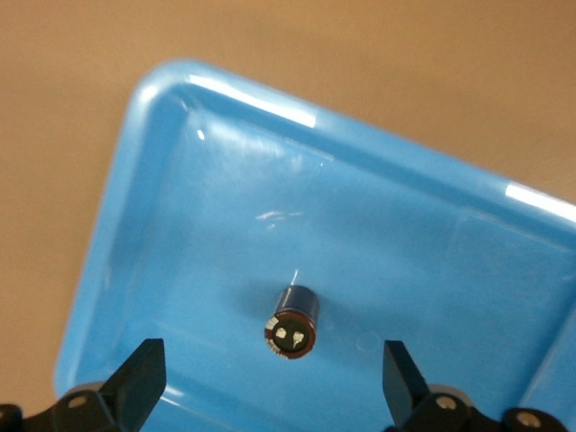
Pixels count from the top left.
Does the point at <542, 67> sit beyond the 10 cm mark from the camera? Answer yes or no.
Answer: yes
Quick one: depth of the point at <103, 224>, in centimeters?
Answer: It's roughly 23.9 cm from the lens.
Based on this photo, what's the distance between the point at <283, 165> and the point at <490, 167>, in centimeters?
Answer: Around 13.3 cm.
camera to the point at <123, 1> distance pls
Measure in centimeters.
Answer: Somewhere near 24.7 cm.
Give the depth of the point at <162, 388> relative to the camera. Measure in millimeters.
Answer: 150 mm, roughly.
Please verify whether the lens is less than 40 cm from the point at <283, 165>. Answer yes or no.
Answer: yes
